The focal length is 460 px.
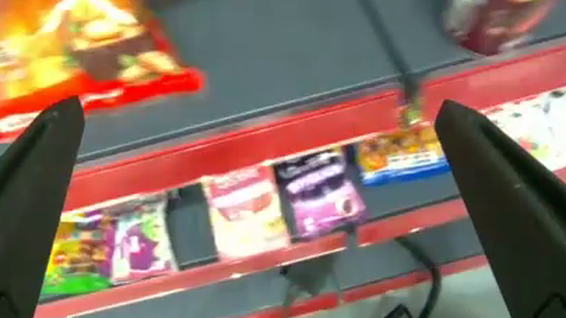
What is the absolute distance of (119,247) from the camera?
710 millimetres

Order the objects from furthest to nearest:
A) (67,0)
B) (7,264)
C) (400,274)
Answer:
(400,274) > (67,0) > (7,264)

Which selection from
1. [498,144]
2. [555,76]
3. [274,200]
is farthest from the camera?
[274,200]

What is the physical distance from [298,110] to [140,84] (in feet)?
0.416

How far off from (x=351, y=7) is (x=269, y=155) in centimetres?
14.8

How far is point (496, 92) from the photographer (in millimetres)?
382

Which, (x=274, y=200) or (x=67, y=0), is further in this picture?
(x=274, y=200)

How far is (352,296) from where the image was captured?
111.9 centimetres

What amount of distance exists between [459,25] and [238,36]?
17.3 cm

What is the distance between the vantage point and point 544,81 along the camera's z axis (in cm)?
38.5

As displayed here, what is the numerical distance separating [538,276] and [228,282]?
3.391 feet

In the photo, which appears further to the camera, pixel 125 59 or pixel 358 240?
pixel 358 240

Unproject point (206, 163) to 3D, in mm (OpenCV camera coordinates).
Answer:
(-63, 4, 369)

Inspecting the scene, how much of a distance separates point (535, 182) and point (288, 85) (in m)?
0.279

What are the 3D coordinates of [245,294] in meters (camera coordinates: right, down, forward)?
(-0.090, 0.313, 1.068)

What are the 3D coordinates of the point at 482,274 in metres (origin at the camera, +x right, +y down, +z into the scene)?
(0.472, 0.275, 1.180)

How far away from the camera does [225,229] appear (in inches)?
28.74

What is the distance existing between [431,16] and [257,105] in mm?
164

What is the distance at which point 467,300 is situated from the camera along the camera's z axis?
45.72 inches

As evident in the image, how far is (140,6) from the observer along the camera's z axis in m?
0.342

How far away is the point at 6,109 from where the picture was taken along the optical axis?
0.347 metres

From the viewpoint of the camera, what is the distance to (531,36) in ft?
1.223

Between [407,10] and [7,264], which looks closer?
[7,264]
